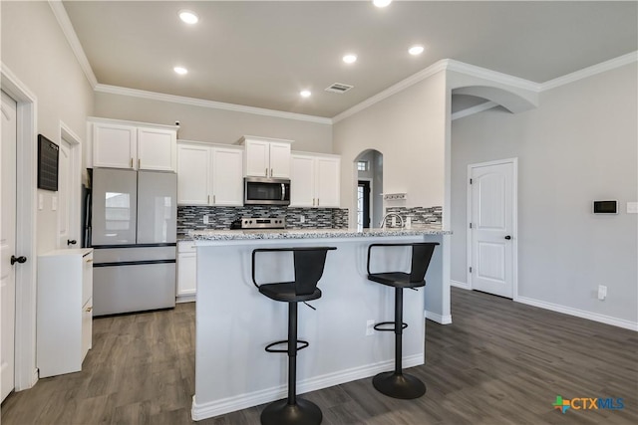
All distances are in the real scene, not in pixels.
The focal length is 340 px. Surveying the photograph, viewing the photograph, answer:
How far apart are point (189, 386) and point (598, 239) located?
454cm

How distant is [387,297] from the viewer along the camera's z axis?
106 inches

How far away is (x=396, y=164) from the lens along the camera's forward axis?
4.54 m

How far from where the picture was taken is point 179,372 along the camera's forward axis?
2629mm

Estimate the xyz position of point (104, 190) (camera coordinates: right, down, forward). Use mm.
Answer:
(-2511, -256, 3936)

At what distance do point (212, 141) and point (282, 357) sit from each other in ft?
12.9

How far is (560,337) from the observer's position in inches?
134

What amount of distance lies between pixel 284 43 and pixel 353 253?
2.29 metres

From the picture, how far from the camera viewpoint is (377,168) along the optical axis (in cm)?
845

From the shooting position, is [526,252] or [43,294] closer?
[43,294]

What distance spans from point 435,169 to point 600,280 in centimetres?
231

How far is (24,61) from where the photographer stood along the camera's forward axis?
2.25m

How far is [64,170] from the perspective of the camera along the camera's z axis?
338 cm

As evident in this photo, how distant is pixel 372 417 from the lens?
2.06 m

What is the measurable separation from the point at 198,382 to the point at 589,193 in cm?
458

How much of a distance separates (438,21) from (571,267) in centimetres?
336

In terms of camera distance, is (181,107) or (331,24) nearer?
(331,24)

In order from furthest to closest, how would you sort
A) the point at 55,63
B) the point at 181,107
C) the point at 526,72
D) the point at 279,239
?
1. the point at 181,107
2. the point at 526,72
3. the point at 55,63
4. the point at 279,239

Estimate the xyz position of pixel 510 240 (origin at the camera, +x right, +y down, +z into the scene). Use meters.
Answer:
(2.75, 0.40, 4.82)

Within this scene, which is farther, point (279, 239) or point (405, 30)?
point (405, 30)

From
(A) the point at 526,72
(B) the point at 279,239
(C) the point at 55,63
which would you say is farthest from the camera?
(A) the point at 526,72

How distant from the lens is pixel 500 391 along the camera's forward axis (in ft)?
7.77

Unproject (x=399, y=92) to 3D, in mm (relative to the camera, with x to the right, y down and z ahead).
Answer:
(1069, -1606, 4484)
